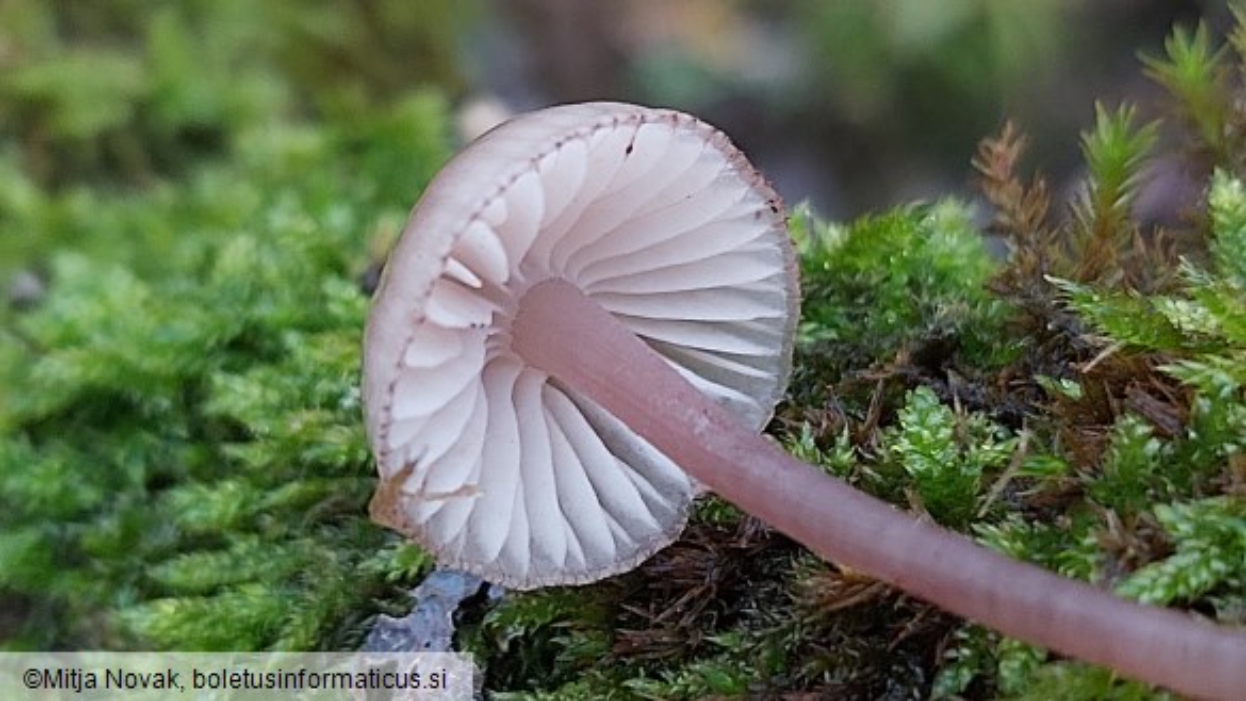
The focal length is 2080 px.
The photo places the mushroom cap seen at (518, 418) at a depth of 7.3 cm.
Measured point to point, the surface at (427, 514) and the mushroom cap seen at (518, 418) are 0.8 cm apart.
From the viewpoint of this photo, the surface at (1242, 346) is 6.7 cm away.
